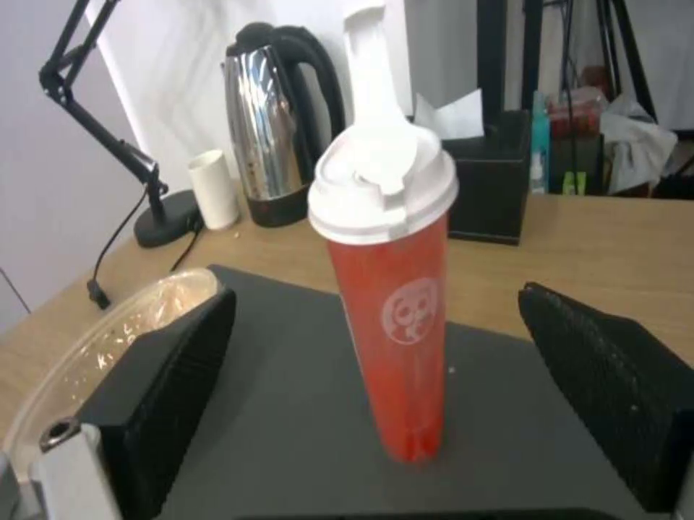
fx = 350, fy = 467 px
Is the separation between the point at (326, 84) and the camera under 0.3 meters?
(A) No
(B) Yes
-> A
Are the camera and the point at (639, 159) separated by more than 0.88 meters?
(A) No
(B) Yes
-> B
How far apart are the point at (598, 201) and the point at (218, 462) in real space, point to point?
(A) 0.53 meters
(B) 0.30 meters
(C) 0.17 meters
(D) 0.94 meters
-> A
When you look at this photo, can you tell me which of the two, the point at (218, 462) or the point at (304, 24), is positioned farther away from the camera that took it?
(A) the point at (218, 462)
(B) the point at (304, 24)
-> B
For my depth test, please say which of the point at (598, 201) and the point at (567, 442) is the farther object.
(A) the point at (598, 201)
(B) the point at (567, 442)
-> A
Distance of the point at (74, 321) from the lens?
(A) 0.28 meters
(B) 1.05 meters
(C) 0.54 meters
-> C
